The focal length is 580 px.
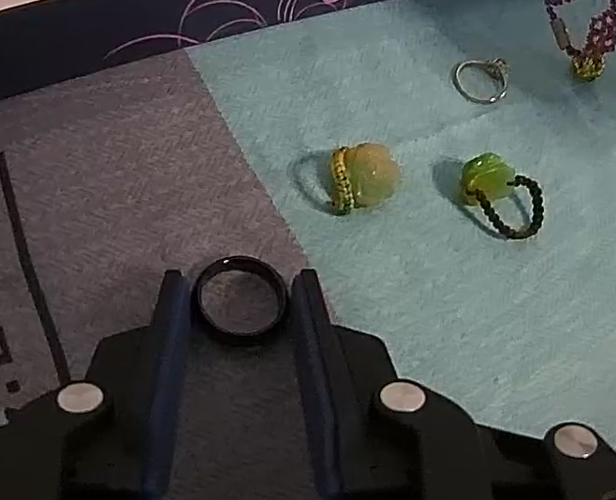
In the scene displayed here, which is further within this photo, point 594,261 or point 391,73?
point 391,73

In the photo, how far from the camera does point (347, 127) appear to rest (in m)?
0.163

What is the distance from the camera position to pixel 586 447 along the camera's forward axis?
7.3 cm

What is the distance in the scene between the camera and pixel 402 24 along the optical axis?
0.620 ft

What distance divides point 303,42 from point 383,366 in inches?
4.78

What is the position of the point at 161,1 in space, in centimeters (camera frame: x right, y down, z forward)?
(-4.1, -7.0, 14.8)

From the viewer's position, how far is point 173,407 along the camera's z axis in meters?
0.089

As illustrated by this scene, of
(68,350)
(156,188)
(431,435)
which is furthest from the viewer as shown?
(156,188)

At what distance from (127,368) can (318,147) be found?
3.54 inches

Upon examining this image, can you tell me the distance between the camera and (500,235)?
152 millimetres

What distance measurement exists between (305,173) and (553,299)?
76mm

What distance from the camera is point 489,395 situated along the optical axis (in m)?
0.131

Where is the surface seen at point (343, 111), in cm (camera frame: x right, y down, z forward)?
(1.1, -4.1, 16.6)

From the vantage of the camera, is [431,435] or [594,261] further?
[594,261]

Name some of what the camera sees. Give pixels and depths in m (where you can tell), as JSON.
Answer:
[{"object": "navy cardboard tray", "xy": [139, 28], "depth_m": 0.153}, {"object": "thin silver ring", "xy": [480, 82]}]

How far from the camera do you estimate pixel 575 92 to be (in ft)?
0.612

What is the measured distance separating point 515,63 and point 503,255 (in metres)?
0.081

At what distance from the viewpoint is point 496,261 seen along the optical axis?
0.488ft
